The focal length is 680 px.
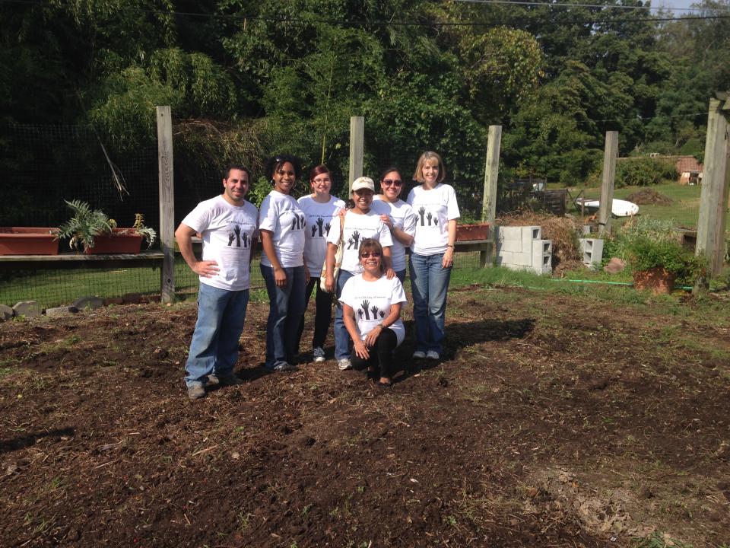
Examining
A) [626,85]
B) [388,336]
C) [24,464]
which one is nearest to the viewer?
[24,464]

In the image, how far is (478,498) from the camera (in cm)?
344

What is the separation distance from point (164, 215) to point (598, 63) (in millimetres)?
41298

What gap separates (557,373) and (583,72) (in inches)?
1514

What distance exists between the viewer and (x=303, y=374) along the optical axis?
5281 mm

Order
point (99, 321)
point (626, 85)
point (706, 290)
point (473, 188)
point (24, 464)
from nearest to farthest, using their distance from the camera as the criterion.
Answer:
point (24, 464) → point (99, 321) → point (706, 290) → point (473, 188) → point (626, 85)

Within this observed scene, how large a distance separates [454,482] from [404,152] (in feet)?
25.1

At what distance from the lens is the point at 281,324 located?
5.25m

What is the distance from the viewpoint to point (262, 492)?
347 centimetres

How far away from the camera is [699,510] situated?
3354 mm

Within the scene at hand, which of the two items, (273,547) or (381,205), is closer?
(273,547)

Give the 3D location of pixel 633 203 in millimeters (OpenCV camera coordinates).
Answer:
(8946, -2348, 22672)

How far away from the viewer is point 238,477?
3621mm

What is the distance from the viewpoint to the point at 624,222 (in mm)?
14125

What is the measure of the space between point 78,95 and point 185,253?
849 cm

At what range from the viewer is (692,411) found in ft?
15.3

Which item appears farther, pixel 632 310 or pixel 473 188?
pixel 473 188

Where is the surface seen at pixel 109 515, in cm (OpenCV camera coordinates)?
(-123, 116, 326)

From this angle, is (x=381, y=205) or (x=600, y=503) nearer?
(x=600, y=503)

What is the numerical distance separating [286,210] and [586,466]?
2695 mm

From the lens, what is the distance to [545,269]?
10398mm

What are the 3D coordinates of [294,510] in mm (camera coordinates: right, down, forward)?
(-341, 1145, 3295)

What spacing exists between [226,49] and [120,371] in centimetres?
1036
